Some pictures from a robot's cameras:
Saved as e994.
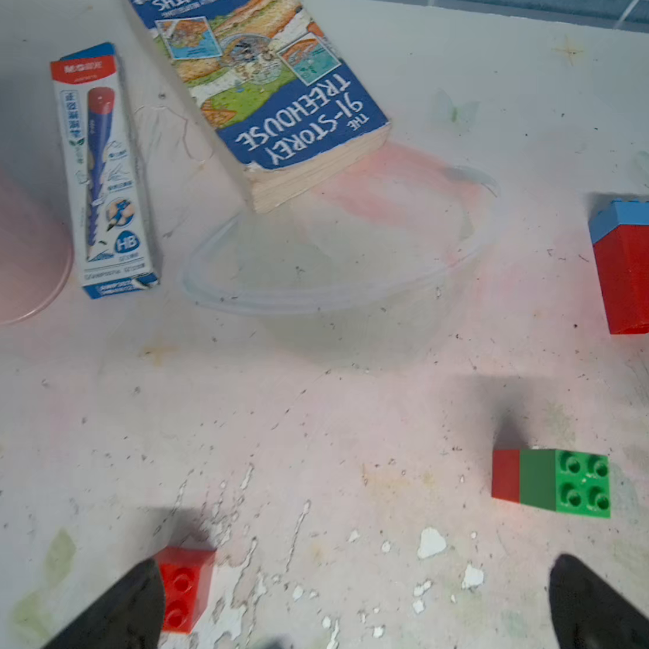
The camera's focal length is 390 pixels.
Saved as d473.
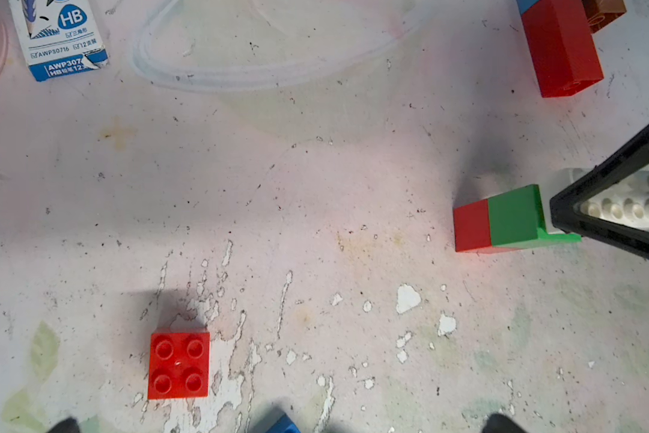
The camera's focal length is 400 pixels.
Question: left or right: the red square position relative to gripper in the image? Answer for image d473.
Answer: Left.

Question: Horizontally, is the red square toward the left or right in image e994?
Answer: Left.

